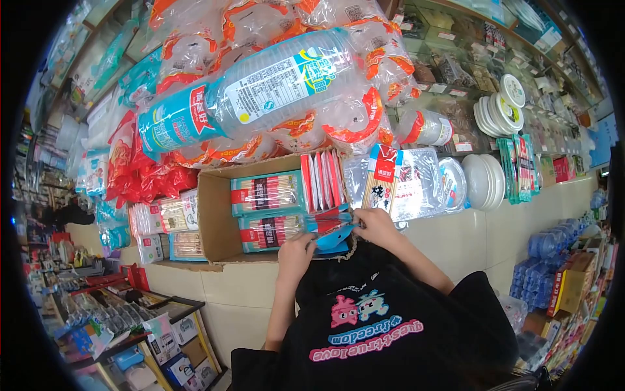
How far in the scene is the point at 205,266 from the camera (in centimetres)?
52.6

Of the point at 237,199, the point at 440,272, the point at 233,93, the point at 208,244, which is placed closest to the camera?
the point at 233,93

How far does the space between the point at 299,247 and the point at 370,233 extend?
0.14 meters

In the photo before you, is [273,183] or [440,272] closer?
[440,272]

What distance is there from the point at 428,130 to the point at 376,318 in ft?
1.78

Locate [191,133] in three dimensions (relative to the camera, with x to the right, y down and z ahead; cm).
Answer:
(-21.8, -9.9, 28.1)

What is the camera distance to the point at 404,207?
49.8cm

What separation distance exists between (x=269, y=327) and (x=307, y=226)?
0.785ft

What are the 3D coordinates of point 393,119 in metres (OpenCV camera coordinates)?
(0.275, -0.264, 0.667)

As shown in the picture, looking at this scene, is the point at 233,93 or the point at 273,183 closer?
the point at 233,93

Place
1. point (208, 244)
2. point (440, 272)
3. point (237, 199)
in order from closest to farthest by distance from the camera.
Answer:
point (440, 272) → point (208, 244) → point (237, 199)

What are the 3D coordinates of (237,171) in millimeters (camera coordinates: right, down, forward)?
(-270, -69, 627)

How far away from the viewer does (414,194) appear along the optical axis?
0.50m

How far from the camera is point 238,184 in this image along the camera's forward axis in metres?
0.63

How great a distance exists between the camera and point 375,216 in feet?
1.24

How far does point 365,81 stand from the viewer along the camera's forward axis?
1.330ft

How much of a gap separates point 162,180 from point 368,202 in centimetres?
60.5

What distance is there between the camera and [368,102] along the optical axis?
13.03 inches

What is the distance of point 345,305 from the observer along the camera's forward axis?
1.001ft

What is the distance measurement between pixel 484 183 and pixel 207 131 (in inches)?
31.48

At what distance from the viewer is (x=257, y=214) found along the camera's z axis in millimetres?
668

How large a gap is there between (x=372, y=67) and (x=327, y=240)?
0.39 metres

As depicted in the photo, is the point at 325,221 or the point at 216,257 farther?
the point at 216,257
